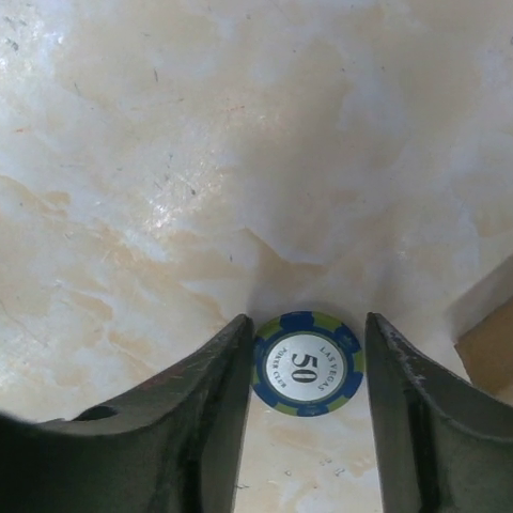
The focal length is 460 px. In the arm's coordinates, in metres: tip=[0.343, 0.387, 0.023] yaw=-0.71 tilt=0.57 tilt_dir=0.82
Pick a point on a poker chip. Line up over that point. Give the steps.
Poker chip: pixel (307, 366)
Where the gripper would land: (309, 323)
Gap right in the picture ≈ -0.001 m
Gap up in the picture ≈ -0.014 m
Picture right, in the arm's axes = (cos(yaw), sin(yaw)) = (cos(-0.71), sin(-0.71)) = (0.758, -0.652)
Picture up, in the arm's axes = (-sin(yaw), cos(yaw)) = (0.652, 0.758)
Move = gap right × picture right + gap up × picture up = -0.001 × (0.758, -0.652) + (-0.014) × (0.652, 0.758) = (-0.010, -0.010) m
Target = tip + move = (0.343, 0.387) + (-0.010, -0.010) = (0.333, 0.377) m
Distance to move = √((-0.010)² + (-0.010)²) = 0.014 m
Lined up to begin with (within 0.02 m)? 0.014 < 0.02, so yes
